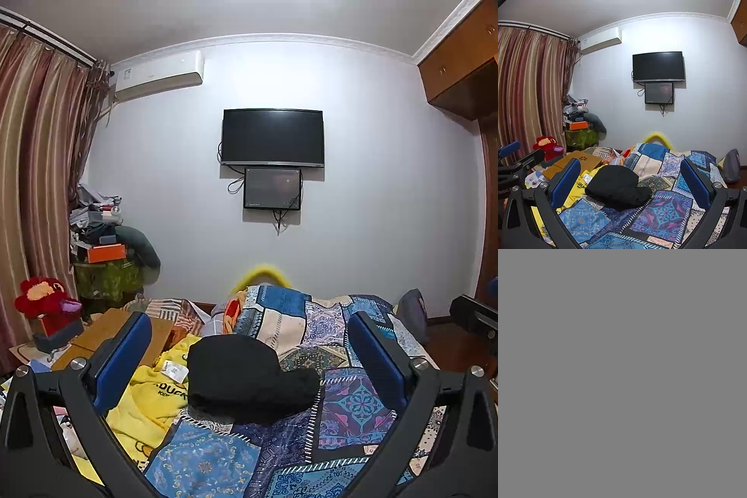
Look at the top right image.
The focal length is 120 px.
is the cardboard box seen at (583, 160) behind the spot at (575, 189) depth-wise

Yes.

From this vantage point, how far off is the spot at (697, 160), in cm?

About 69.5 centimeters.

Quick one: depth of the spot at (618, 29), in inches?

About 57.8 inches.

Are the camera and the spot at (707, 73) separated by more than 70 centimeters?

Yes.

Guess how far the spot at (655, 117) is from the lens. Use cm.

About 159.0 centimeters.

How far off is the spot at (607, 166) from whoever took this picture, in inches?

About 26.7 inches.

